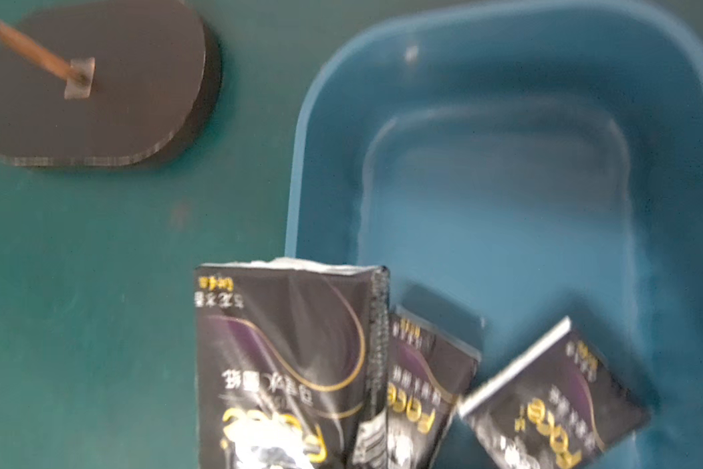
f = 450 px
Planning a pinch grasp on the black Face packet seen at (554, 411): how wide is it?
1. 127 mm
2. 60 mm
3. 185 mm
4. 87 mm
=> 2
